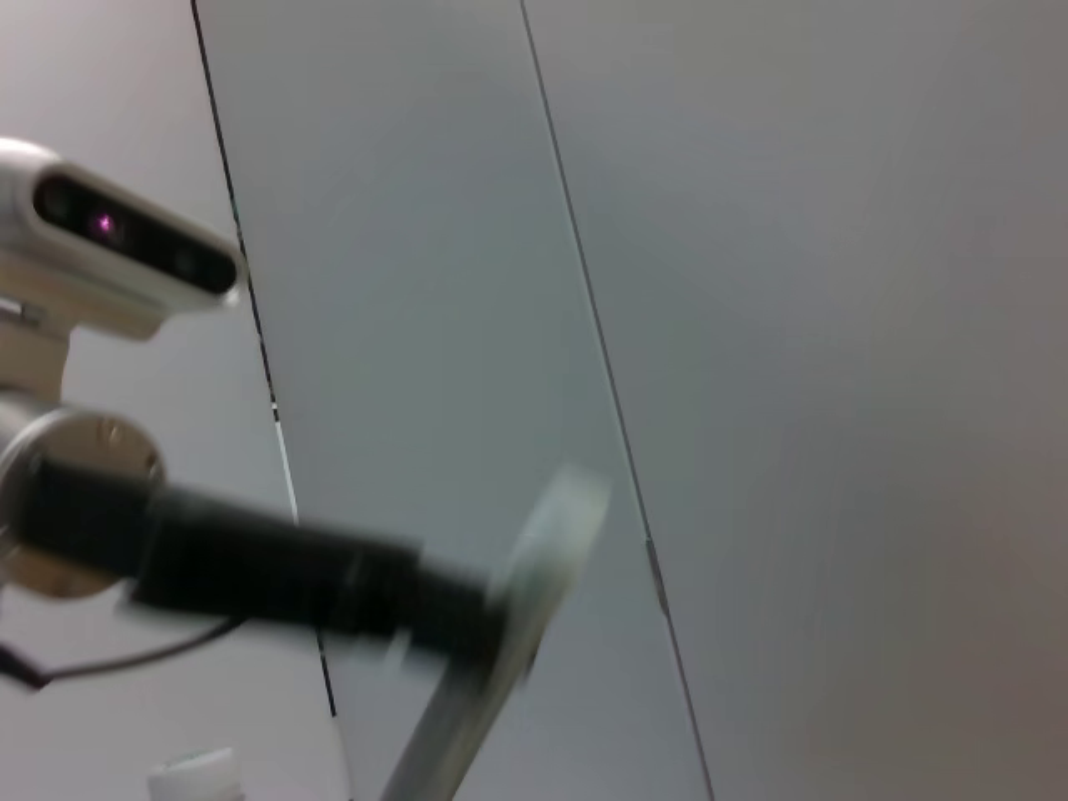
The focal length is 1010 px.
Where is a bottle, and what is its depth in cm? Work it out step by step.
Location: (206, 775)
Opposite edges: (149, 774), (239, 774)
Size in the image = 239 − 149 = 90 px
Real size ≈ 3.2 cm
Depth = focal length × real size / size in the image = 1010 × 3.2 / 90 = 35.9 cm
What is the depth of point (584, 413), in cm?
67.3
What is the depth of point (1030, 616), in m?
0.491
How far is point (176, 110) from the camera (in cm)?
93.1
